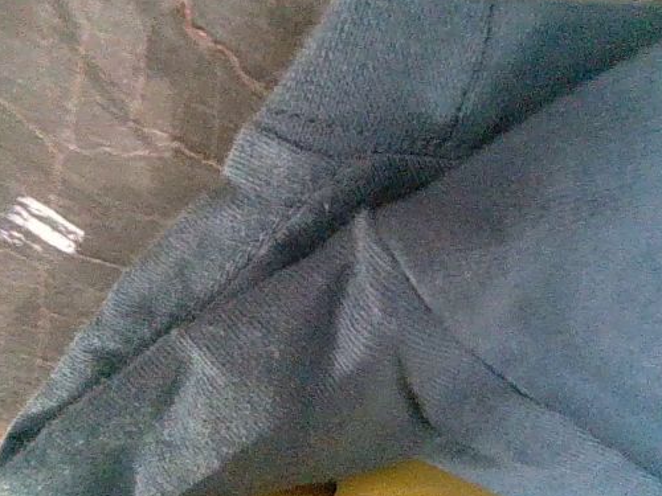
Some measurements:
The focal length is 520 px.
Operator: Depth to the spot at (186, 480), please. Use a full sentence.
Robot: From where the picture was taken, the spot at (186, 480) is about 7.0cm away.
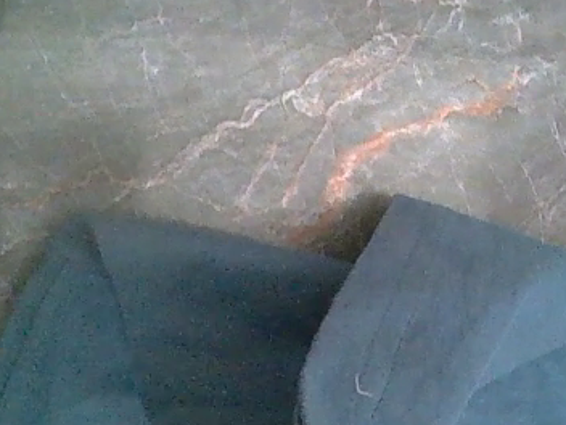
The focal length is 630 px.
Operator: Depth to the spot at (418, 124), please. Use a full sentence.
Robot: From where the picture was taken, the spot at (418, 124) is about 21.4cm away.
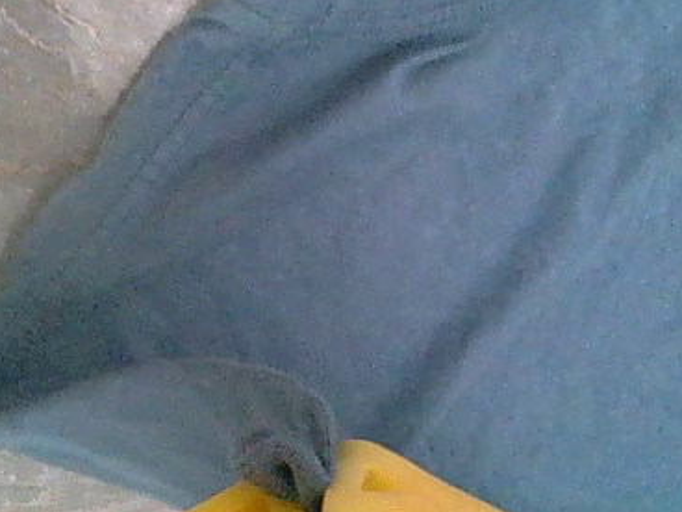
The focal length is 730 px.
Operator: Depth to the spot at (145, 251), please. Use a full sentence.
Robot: From where the picture was taken, the spot at (145, 251) is about 22.5cm away.
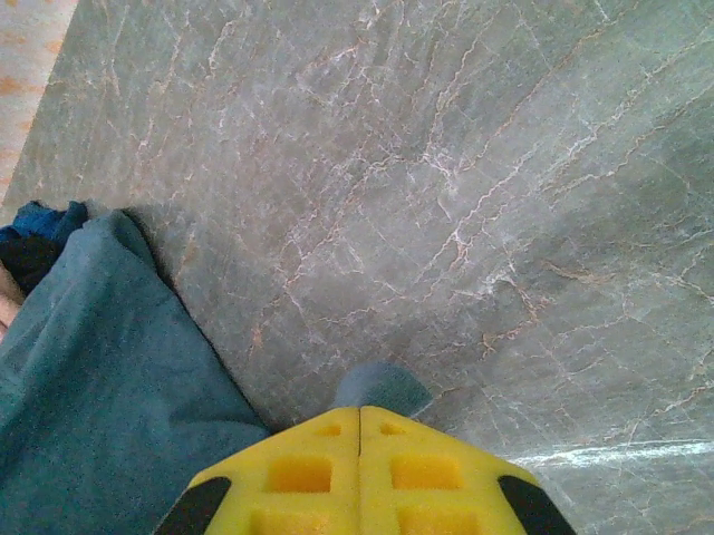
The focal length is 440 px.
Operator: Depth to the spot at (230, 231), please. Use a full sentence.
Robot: From where the picture was taken, the spot at (230, 231) is about 33.7cm away.
